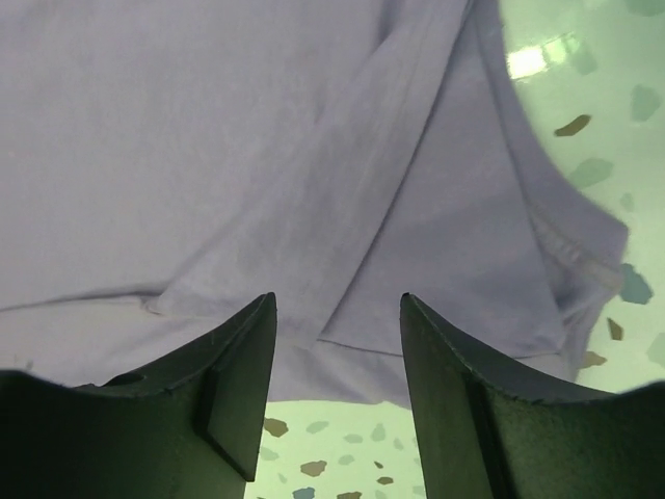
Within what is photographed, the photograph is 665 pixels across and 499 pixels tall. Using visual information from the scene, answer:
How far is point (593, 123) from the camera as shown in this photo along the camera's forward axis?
0.170 meters

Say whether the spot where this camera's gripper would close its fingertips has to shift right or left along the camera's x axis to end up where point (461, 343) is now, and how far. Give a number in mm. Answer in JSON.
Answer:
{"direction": "right", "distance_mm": 30}

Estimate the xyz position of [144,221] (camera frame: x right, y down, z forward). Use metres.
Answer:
(-0.117, -0.020, 0.242)

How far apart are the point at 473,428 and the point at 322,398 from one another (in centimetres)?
19.3

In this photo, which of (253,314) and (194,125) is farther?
(194,125)

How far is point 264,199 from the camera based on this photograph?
218mm

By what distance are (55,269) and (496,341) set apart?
0.925 feet

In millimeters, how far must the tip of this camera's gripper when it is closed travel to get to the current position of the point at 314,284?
78

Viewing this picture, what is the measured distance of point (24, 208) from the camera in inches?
10.38

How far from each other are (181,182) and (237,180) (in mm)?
35

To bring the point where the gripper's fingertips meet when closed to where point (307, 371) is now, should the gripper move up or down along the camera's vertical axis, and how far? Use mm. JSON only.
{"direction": "down", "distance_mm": 51}

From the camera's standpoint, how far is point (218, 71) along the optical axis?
20.3 centimetres

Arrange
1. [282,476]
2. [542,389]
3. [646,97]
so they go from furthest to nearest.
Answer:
[282,476] → [646,97] → [542,389]

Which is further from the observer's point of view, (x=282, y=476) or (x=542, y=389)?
(x=282, y=476)

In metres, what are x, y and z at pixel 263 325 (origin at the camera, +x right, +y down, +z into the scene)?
(-0.023, 0.021, 0.123)

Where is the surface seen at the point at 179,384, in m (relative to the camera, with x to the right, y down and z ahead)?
(-0.028, 0.022, 0.070)

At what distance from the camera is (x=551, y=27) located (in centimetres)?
16.4

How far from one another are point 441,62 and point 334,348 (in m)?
0.157

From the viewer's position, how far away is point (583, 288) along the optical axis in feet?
0.625

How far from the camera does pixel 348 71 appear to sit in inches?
7.40

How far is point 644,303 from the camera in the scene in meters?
0.186

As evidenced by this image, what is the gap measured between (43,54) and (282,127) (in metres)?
0.147

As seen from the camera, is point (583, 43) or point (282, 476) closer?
point (583, 43)

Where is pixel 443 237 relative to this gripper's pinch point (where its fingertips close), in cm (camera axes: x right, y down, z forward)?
(5.2, -2.7, 5.2)

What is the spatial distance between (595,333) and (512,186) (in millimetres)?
83

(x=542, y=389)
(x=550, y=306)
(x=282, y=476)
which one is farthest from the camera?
(x=282, y=476)

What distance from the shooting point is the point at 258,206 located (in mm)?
220
